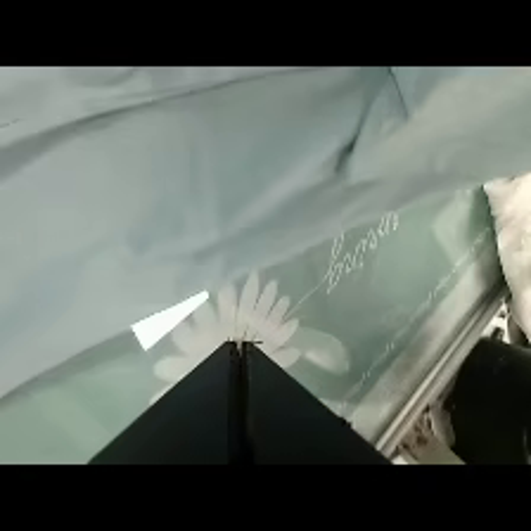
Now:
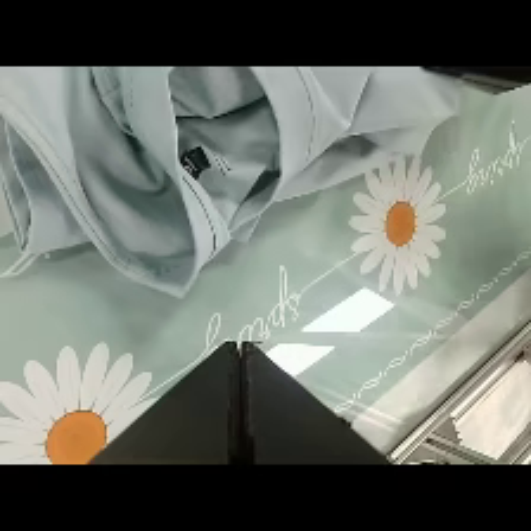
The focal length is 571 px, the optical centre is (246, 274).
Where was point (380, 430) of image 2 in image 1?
out of view
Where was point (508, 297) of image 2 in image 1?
[380, 384]
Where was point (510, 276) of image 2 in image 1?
[384, 360]
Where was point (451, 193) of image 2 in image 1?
[306, 299]
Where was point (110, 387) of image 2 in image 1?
out of view
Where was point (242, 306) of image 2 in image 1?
out of view
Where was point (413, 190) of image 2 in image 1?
[251, 318]
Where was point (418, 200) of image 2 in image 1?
[258, 328]
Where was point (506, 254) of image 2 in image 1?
[378, 340]
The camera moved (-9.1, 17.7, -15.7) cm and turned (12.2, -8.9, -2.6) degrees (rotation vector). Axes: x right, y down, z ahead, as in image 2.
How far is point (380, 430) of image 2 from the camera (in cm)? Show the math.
In image 1: out of view, so can't triangulate
Depth ≈ 50.0 cm
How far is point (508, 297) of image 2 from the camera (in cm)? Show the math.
In image 1: (380, 384)
Lens distortion: small
Corrected for the turn = (380, 384) rotated by (-12.2, 8.9, 2.6) degrees = (483, 537)
Shift in y = 537 - 297 = 240 px
Pixels from centre = 537 - 274 = 263 px
Depth = (focal length · move down - pixels from centre · move ahead) / shift = (571 · 17.7 - 263 · (-15.7)) / 240 = (10106.7 - (-4129.1)) / 240 = 14235.8 / 240 = 59.3 cm
